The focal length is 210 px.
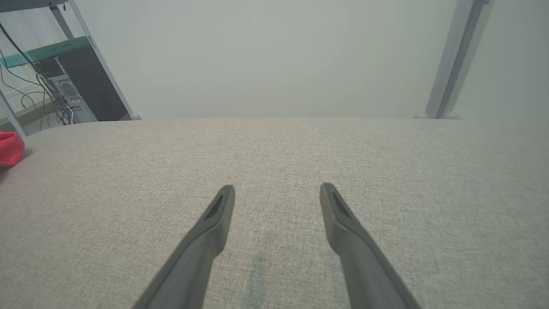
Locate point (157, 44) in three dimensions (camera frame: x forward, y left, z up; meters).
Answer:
(0.567, 0.315, 0.293)

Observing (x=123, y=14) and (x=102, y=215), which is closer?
(x=102, y=215)

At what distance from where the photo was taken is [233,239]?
14.9cm

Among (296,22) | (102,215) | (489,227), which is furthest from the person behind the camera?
(296,22)

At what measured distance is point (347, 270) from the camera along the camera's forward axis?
0.071 meters

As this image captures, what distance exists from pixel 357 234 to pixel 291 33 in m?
0.503

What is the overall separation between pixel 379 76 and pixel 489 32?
21.2cm

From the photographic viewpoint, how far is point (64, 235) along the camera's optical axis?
0.558ft

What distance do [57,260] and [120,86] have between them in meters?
0.678

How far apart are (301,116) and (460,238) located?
49.1cm

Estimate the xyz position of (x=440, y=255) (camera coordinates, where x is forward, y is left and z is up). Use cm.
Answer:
(12.7, -10.3, -6.3)

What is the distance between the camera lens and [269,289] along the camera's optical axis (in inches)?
4.78

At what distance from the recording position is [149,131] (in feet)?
1.073

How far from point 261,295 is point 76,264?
13.9 cm

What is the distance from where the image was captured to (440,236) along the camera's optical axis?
0.136m

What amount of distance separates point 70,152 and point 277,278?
1.192ft

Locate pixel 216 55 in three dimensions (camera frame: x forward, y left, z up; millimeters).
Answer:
(548, 147, 254)

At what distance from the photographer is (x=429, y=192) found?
167 mm

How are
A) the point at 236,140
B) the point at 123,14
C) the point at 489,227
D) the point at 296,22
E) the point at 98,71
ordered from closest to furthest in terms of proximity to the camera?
1. the point at 489,227
2. the point at 236,140
3. the point at 296,22
4. the point at 123,14
5. the point at 98,71

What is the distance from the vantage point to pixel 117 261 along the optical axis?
14.6cm

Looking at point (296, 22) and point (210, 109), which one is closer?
point (296, 22)

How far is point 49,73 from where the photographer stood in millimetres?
845

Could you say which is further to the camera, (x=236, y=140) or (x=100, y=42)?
(x=100, y=42)
